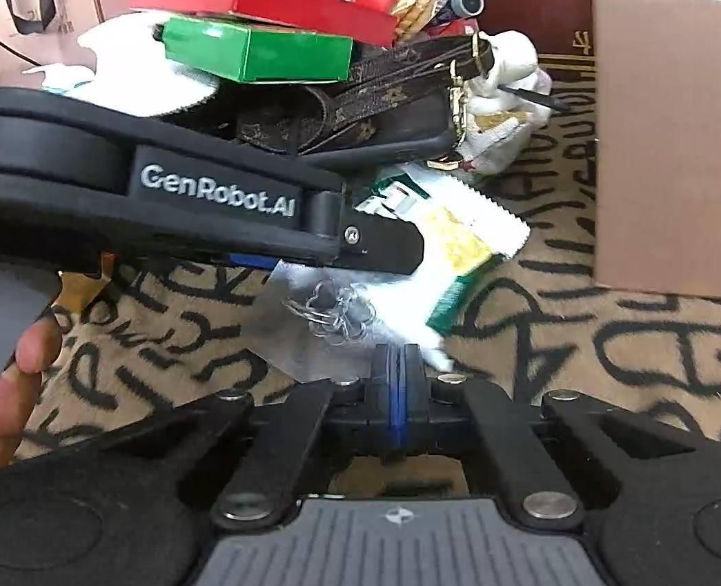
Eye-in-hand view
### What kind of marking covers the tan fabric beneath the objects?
Dark, letter-like markings

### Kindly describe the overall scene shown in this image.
Black gripper equipment occupies the foreground, with part of a person's hand visible at the left edge. Beyond it, a patterned fabric surface holds a clear plastic packet containing shiny wire-like items, a white, green and yellow package, and a cluttered group of boxes and other belongings. A plain brown panel stands on the right.

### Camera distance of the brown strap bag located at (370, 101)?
~21.0 centimetres

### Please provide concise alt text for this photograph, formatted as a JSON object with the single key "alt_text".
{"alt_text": "Black grippers held over a patterned cloth strewn with packets, boxes and a bag"}

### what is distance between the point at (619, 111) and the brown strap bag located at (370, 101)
~10.7 centimetres

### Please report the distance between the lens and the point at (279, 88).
~21.6 centimetres

